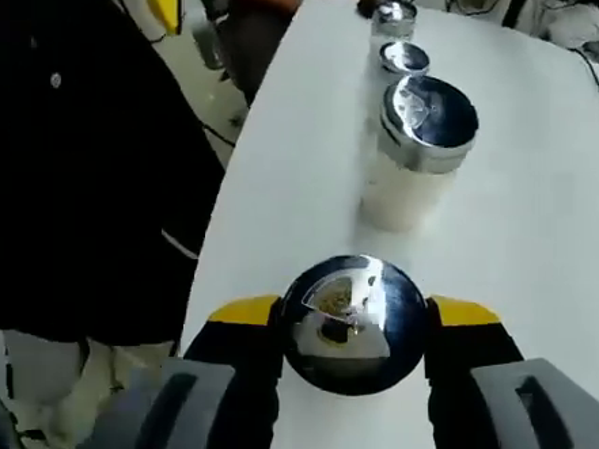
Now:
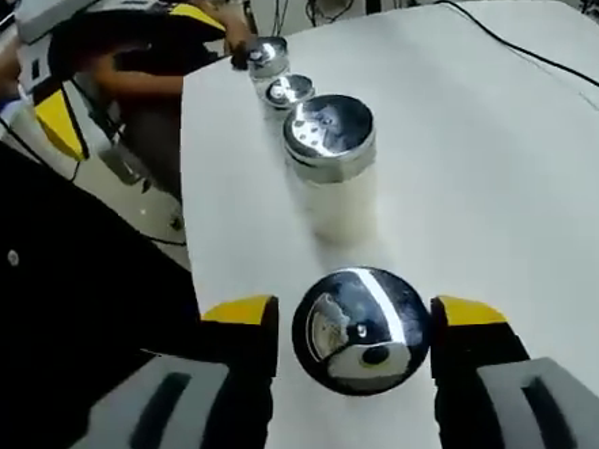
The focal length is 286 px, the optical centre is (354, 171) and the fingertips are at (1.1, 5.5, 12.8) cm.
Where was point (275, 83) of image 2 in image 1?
[392, 44]
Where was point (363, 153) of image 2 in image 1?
[450, 157]
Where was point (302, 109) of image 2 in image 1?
[409, 81]
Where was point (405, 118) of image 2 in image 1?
[500, 140]
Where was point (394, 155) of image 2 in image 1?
[475, 170]
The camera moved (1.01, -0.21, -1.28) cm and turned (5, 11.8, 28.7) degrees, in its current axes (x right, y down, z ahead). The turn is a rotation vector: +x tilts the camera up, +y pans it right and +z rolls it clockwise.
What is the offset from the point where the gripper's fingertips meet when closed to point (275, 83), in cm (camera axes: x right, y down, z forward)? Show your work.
Same point in image 1: (392, 44)
Lens distortion: small
Corrected for the turn = (392, 44) rotated by (-5, -11.8, -28.7) degrees = (277, 82)
Parallax in x = 277 − 275 = 2 px, too small to triangulate
Depth by eye ≈ 23.9 cm
Right of the camera ≈ -7.0 cm
Down from the camera ≈ -7.8 cm
From the fingertips = (right, down, depth) − fingertips = (-7.0, -7.8, 23.9) − (1.1, 5.5, 12.8) = (-8.1, -13.3, 11.1) cm
Between the fingers? no
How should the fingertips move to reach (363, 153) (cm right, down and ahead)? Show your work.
Same point in image 1: (450, 157)
Lens distortion: too large to triangulate
Depth by eye ≈ 15.3 cm
Right of the camera = (x − centre x) × depth ÷ focal length = (363 − 354) × 15.3 ÷ 286 = 0.5 cm
Down from the camera = (y − centre y) × depth ÷ focal length = (153 − 171) × 15.3 ÷ 286 = -1.0 cm
From the fingertips = (right, down, depth) − fingertips = (0.5, -1.0, 15.3) − (1.1, 5.5, 12.8) = (-0.6, -6.5, 2.5) cm
Between the fingers? no
